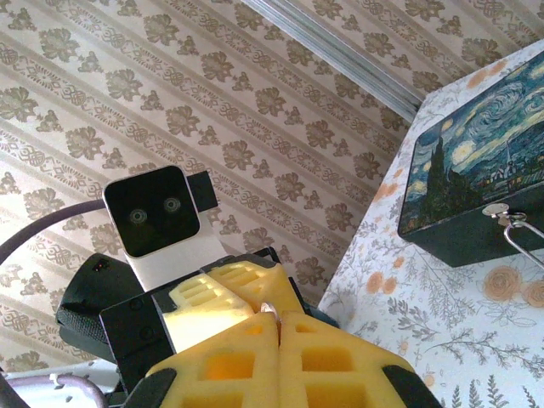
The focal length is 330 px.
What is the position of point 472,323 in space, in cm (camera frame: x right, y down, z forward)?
(20.9, 12.7, 34.8)

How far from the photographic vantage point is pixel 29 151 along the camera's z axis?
2.079 ft

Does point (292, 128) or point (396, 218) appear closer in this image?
point (396, 218)

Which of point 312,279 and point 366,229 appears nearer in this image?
point 366,229

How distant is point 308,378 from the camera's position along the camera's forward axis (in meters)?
0.061

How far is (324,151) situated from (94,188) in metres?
0.495

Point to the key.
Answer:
(268,308)

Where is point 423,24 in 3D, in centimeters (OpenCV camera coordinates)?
(27.0, -32.5, 59.4)

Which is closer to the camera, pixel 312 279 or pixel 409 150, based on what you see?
pixel 409 150

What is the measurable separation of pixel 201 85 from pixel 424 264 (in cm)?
55.7

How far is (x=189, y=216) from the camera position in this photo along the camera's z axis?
18.4cm

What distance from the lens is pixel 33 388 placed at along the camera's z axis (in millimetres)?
293

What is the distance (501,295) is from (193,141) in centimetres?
59.1

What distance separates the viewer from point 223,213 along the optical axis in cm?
71.5

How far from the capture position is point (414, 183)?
0.429m

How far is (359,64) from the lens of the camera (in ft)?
2.501

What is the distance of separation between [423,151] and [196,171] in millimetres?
447

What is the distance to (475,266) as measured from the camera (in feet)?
1.256
